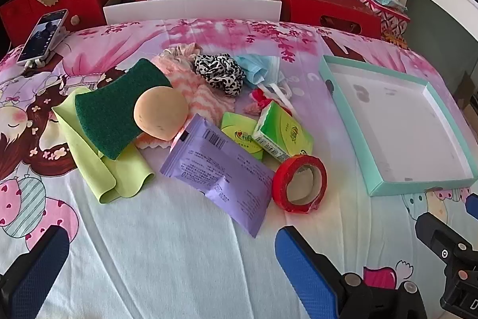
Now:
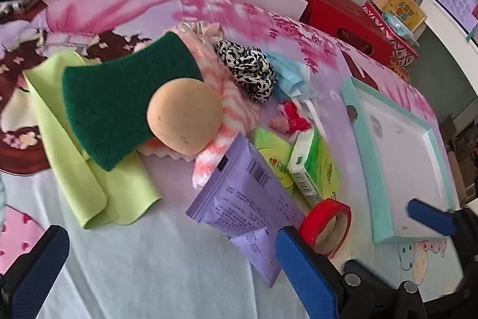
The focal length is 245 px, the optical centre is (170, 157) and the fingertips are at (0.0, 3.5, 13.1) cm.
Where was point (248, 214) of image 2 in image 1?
[206, 166]
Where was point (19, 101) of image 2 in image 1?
[51, 129]
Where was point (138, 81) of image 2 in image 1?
[125, 96]
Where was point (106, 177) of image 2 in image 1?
[115, 166]
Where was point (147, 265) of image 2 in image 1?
[147, 225]
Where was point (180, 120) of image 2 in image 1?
[154, 114]
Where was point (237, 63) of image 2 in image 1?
[206, 70]
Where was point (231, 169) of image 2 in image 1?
[191, 139]
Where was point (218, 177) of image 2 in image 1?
[181, 145]
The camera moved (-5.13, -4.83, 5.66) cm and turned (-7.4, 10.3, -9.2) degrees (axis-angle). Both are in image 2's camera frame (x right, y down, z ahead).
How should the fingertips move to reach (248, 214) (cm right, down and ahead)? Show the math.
Same point in image 1: (206, 166)
Lens distortion: small
Without the rotation = (206, 166) rotated by (7.4, -10.3, 9.2) degrees = (163, 136)
Shift in x = 163 - 248 = -85 px
Pixels from centre = 163 - 170 = -7 px
Depth = (focal length * move right - pixels from centre * move ahead) / shift = (245 * (-5.13) - (-7) * 5.66) / (-85) = (-1256.85 - (-39.62)) / (-85) = -1217.23 / (-85) = 14.3 cm
Right of the camera ≈ 4.9 cm
Down from the camera ≈ 3.5 cm
Offset = (right, down, depth) - fingertips = (4.9, 3.5, 14.3) - (0.0, 3.5, 13.1) = (4.9, 0.0, 1.2) cm
Between the fingers? maybe
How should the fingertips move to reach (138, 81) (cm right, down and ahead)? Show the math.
Same point in image 1: (125, 96)
Lens distortion: small
Without the rotation = (125, 96) rotated by (7.4, -10.3, 9.2) degrees = (89, 46)
Shift in x = 89 - 138 = -49 px
Pixels from centre = 89 - 170 = -81 px
Depth = (focal length * move right - pixels from centre * move ahead) / shift = (245 * (-5.13) - (-81) * 5.66) / (-49) = (-1256.85 - (-458.46)) / (-49) = -798.39 / (-49) = 16.3 cm
Right of the camera ≈ -2.2 cm
Down from the camera ≈ -5.3 cm
Offset = (right, down, depth) - fingertips = (-2.2, -5.3, 16.3) - (0.0, 3.5, 13.1) = (-2.2, -8.8, 3.2) cm
Between the fingers? no
